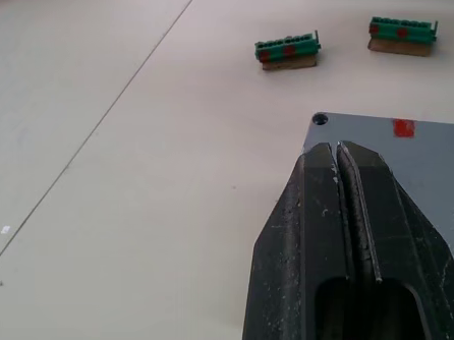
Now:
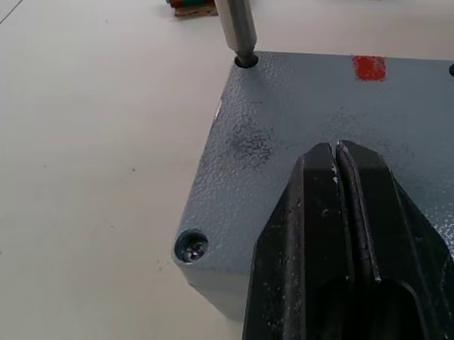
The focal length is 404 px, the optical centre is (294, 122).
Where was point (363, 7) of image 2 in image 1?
[410, 64]
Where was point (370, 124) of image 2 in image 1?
[398, 169]
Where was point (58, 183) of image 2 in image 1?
[184, 194]
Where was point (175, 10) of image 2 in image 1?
[263, 65]
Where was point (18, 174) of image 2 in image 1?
[157, 186]
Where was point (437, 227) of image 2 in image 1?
on the gripper
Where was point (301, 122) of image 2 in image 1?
hidden
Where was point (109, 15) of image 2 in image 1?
[213, 68]
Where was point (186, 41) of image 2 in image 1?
[271, 90]
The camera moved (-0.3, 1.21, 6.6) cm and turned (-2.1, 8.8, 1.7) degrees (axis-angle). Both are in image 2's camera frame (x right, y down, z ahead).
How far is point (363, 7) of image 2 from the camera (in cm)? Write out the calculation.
Match in image 1: (410, 64)
Lens distortion: small
Corrected for the turn = (410, 64) rotated by (2.1, -8.8, -1.7) degrees = (344, 48)
Parallax in y = 48 - 7 = 41 px
Pixels from centre = 48 - 122 = -74 px
Depth = (focal length × move down - pixels from centre × move ahead) / parallax = (404 × 1.21 - (-74) × 6.6) / 41 = (488.84 - (-488.4)) / 41 = 977.24 / 41 = 23.8 cm
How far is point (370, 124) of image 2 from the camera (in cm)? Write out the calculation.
Match in image 1: (398, 169)
Lens distortion: small
Corrected for the turn = (398, 169) rotated by (2.1, -8.8, -1.7) degrees = (335, 151)
Parallax in x = 335 - 370 = -35 px
Pixels from centre = 335 - 294 = 41 px
Depth = (focal length × move right - pixels from centre × move ahead) / parallax = (404 × (-0.3) - 41 × 6.6) / (-35) = (-121.2 - 270.6) / (-35) = -391.8 / (-35) = 11.2 cm
